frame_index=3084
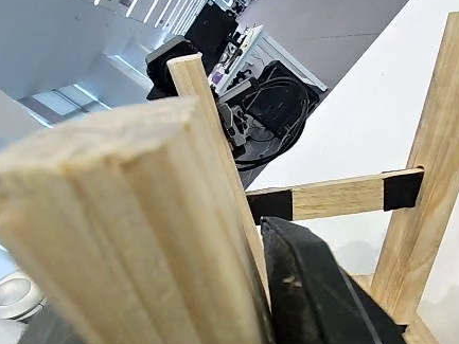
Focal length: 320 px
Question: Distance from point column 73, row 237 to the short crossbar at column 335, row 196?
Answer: Straight line: 0.171 meters.

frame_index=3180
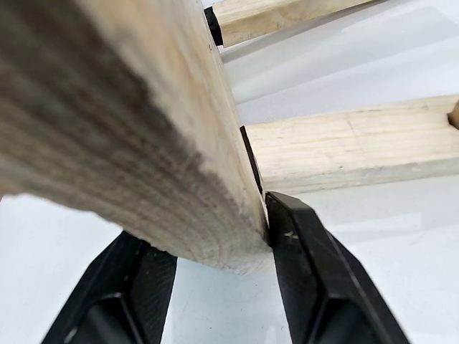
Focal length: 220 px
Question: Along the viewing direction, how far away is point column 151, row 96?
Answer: It's about 0.113 meters away.

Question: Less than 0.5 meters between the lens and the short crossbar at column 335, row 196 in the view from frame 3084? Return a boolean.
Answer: True

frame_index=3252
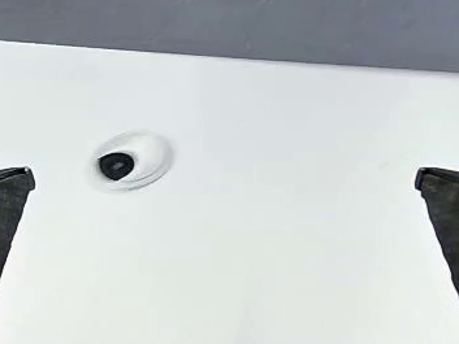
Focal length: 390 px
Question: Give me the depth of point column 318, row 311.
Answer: Approximately 0.243 meters.

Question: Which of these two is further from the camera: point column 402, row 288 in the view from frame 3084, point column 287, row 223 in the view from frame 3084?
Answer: The farther one is point column 402, row 288 in the view from frame 3084.

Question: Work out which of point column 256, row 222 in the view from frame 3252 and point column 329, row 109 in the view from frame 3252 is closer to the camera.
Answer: Closer: point column 256, row 222 in the view from frame 3252

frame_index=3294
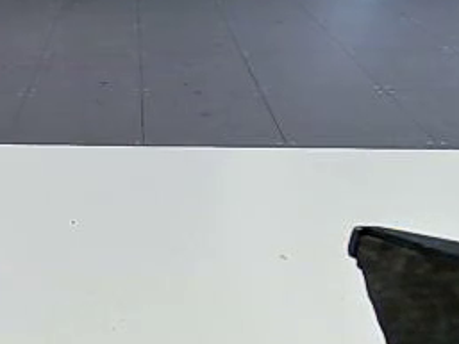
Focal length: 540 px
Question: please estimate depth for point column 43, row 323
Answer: Around 0.248 meters.

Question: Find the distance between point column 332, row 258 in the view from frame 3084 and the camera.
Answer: It's roughly 0.065 meters from the lens.

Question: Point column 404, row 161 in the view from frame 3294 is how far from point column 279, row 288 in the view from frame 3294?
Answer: I get 0.168 meters.

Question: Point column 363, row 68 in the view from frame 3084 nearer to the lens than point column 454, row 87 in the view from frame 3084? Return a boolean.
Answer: False

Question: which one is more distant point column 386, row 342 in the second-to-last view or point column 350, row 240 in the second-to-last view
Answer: It's point column 350, row 240 in the second-to-last view.

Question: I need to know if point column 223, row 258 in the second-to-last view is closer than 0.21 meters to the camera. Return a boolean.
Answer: False

